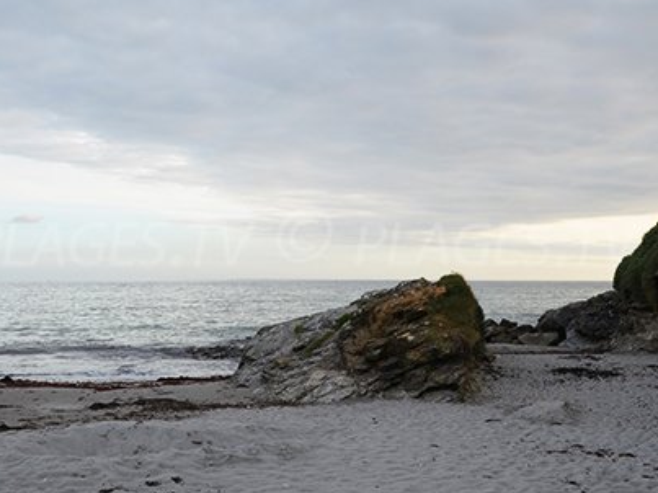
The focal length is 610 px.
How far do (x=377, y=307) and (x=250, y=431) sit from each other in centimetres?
732

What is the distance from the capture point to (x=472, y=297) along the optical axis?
60.5ft

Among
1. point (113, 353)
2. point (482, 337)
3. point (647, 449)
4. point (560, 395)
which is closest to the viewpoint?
point (647, 449)

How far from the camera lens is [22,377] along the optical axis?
25488 millimetres

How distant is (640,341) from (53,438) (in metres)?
21.4

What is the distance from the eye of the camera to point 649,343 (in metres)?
23.0

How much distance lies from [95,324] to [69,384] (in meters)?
31.7

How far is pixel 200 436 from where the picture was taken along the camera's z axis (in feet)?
34.2

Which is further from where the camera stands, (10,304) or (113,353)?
(10,304)

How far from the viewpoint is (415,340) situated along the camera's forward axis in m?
16.1

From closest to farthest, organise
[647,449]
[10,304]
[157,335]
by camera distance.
1. [647,449]
2. [157,335]
3. [10,304]

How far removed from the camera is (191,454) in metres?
9.57

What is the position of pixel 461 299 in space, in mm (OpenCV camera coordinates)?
(3937, 1588, 18084)

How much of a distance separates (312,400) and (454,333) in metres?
4.14

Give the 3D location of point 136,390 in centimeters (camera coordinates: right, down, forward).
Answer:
(-605, 456, 1939)

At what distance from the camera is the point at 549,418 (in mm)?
12247

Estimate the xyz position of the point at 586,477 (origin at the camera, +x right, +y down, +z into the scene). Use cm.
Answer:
(372, 333, 859)

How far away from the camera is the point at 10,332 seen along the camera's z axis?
145ft

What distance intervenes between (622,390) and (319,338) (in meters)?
8.54

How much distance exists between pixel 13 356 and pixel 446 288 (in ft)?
83.4

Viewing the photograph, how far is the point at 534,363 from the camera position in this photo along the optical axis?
20.7 m

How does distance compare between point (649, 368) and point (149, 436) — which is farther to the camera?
point (649, 368)

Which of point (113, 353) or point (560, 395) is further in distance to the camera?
point (113, 353)
